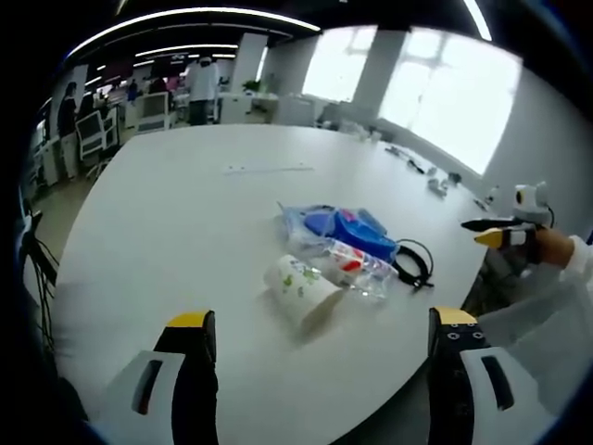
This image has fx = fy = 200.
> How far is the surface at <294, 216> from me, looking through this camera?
38.1 cm.
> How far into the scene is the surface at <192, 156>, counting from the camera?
50.8 cm.
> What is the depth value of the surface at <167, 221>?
29.3 cm.
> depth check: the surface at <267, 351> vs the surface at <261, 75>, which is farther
The surface at <261, 75>.
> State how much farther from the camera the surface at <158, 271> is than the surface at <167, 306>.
3.1 cm.
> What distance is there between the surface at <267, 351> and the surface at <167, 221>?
29.2 cm.
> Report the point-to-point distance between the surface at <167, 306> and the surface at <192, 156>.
50.6 cm.
